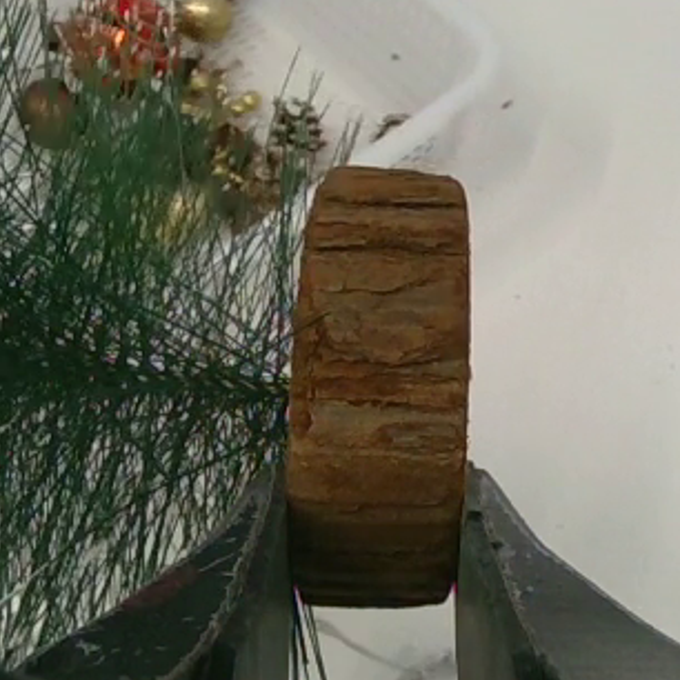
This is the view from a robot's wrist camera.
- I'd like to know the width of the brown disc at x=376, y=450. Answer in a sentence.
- To fit around the brown disc at x=376, y=450, the fingers should spread 0.025 m.
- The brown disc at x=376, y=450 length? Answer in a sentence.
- The longest visible dimension of the brown disc at x=376, y=450 is 0.068 m.
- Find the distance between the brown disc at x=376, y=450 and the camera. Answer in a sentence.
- The brown disc at x=376, y=450 is at a depth of 0.122 m.
